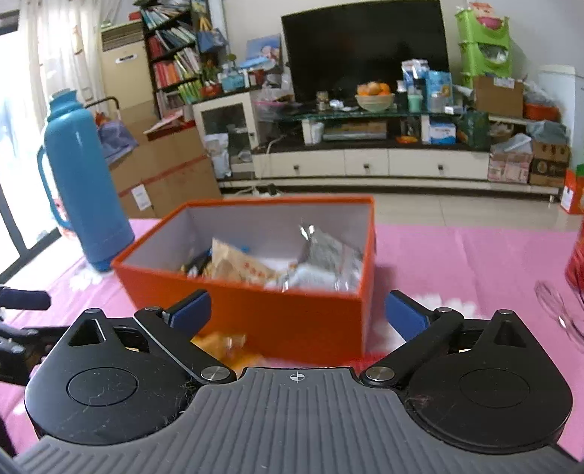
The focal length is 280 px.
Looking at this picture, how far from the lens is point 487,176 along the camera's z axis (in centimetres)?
119.5

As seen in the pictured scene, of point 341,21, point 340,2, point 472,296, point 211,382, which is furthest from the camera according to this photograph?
point 340,2

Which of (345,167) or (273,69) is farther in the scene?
(273,69)

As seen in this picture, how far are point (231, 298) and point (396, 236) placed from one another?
296mm

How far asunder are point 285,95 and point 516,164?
4.704ft

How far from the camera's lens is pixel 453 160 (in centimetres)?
123.6

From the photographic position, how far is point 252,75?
157.4 centimetres

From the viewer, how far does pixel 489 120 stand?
1.124 metres

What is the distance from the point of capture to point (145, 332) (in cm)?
7.6

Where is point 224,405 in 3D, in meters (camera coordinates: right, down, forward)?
(-0.014, 0.035, 0.049)

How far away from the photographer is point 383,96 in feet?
4.214

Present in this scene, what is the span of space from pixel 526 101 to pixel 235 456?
5.904 feet

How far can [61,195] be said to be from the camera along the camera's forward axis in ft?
1.305

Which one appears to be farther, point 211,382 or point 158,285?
point 158,285

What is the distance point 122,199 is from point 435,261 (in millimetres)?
1483

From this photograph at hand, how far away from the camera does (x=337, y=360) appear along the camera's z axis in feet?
0.800

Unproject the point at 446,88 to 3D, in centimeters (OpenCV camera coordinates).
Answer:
(82.3, -78.5, 117.1)

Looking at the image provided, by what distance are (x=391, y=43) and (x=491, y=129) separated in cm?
75.6

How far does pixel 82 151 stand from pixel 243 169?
1482mm

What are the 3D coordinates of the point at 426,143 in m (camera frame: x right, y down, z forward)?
(0.692, -0.476, 1.266)

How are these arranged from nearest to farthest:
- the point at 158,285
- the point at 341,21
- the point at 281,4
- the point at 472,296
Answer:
the point at 158,285
the point at 472,296
the point at 341,21
the point at 281,4

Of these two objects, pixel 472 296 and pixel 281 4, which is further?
pixel 281 4

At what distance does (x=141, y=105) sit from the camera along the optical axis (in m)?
1.984
